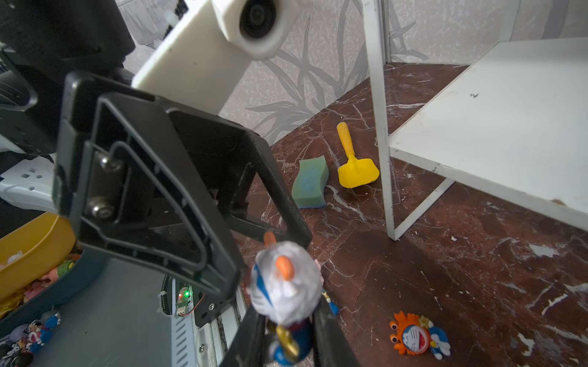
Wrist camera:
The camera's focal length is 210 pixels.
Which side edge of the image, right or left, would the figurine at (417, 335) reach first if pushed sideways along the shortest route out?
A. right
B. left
A
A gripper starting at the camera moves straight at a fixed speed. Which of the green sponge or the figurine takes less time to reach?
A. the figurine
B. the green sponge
A
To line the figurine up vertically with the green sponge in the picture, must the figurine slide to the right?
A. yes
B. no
B
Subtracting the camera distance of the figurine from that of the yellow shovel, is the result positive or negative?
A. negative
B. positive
B
